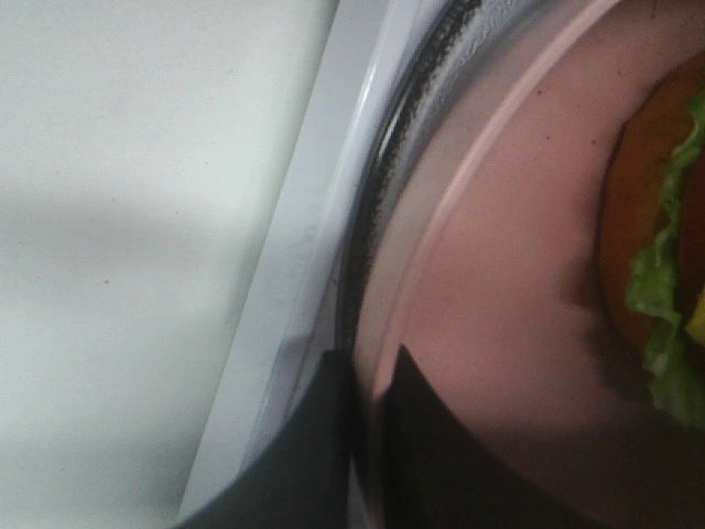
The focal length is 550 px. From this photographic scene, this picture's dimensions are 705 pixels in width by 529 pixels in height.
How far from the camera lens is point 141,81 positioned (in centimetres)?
15.3

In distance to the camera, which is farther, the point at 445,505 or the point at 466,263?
the point at 466,263

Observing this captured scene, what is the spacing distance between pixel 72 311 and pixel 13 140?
0.049 metres

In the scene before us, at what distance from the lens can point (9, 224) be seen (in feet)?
0.478

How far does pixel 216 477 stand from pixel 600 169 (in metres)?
0.134

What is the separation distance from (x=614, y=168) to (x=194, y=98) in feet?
0.377

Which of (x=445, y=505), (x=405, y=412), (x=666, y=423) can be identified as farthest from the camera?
(x=666, y=423)

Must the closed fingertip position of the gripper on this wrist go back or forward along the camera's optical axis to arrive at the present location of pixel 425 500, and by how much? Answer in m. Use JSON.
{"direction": "back", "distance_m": 0.055}

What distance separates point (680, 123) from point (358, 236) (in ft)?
0.255

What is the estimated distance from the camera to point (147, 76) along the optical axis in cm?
15.3

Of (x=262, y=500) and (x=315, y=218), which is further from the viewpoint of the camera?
(x=315, y=218)

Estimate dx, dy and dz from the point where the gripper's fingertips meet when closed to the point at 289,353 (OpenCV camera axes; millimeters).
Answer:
(-17, -2, 30)

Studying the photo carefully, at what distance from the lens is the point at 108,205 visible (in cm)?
15.6

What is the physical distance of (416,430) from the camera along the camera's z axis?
0.083 m

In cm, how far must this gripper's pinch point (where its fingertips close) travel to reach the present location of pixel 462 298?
3.2

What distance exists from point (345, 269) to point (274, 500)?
81mm

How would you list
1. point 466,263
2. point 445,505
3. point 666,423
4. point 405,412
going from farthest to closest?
1. point 666,423
2. point 466,263
3. point 405,412
4. point 445,505

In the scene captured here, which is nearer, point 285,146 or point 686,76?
point 686,76

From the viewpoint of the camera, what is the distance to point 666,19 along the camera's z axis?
0.121 metres

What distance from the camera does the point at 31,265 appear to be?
0.151m

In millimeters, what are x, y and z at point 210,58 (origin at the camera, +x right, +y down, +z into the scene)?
(-41, -54, 161)

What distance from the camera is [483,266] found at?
128 millimetres

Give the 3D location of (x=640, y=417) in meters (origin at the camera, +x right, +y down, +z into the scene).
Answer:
(0.079, 0.047, 0.153)

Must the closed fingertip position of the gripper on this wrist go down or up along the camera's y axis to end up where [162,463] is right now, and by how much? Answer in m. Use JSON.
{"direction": "down", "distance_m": 0.041}

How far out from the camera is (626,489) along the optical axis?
0.502 ft

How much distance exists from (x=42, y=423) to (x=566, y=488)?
0.148 meters

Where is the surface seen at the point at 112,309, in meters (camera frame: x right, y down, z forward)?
(-0.071, 0.019, 0.164)
